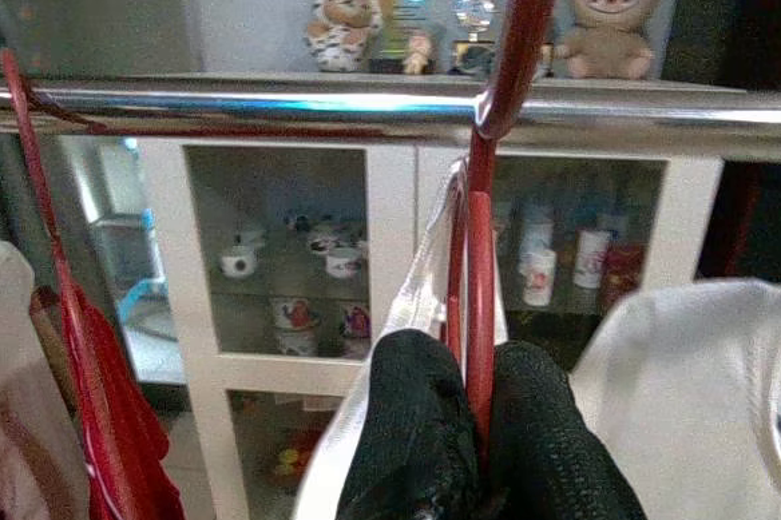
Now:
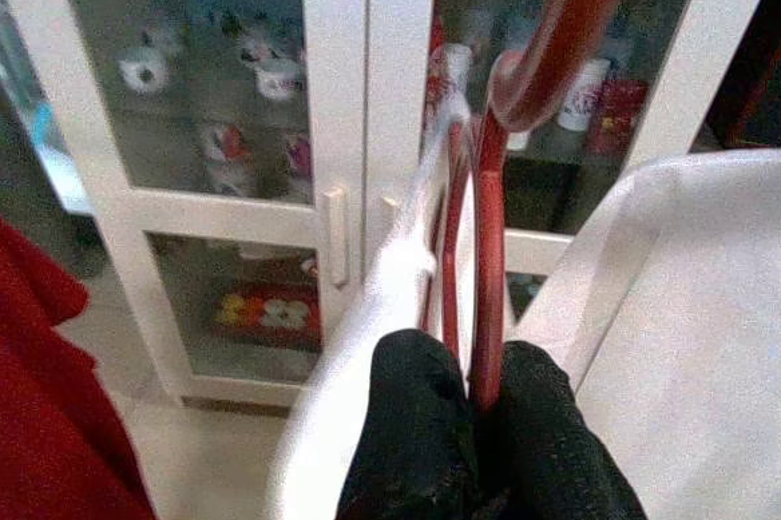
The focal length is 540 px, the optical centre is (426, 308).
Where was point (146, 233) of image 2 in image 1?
[227, 391]
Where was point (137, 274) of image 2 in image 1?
[213, 430]
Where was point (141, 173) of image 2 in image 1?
[227, 341]
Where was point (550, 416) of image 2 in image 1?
on the gripper
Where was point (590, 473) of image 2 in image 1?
on the gripper
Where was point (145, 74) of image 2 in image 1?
[239, 264]
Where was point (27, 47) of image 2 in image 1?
[157, 252]
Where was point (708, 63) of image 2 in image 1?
[685, 230]
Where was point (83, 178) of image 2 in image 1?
[180, 347]
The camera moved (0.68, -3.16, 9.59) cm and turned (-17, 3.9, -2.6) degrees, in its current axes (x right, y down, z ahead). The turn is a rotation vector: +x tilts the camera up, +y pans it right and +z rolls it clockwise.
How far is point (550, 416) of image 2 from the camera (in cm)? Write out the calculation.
In image 1: it moves with the camera, so can't triangulate
Estimated depth ≈ 7.0 cm
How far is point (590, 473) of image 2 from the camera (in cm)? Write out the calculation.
In image 1: it moves with the camera, so can't triangulate
Estimated depth ≈ 6.3 cm
